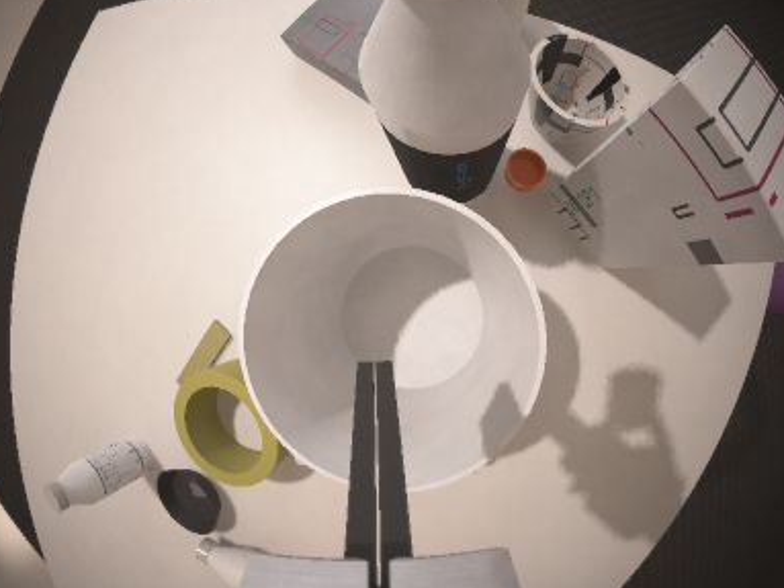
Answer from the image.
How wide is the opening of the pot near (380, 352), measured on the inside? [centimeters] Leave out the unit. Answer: 13.1
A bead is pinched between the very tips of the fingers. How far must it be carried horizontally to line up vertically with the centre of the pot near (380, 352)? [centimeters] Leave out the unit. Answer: 0.8
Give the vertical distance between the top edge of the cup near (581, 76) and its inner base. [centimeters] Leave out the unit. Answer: 6.3
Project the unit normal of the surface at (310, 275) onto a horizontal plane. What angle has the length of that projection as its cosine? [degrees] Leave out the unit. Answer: 6
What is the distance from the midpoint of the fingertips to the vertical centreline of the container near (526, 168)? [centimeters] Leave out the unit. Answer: 13.3
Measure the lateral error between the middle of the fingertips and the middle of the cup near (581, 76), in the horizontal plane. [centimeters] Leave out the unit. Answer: 19.2
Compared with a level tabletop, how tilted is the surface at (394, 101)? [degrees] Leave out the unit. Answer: 64
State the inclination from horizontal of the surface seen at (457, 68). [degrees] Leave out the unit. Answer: 64
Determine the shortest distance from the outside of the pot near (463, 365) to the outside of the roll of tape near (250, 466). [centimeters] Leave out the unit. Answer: 5.6
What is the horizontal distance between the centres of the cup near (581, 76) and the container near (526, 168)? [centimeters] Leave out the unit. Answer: 5.9
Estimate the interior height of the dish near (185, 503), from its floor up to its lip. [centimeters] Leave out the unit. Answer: 1.8
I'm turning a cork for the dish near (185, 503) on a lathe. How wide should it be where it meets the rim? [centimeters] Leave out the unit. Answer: 8.0
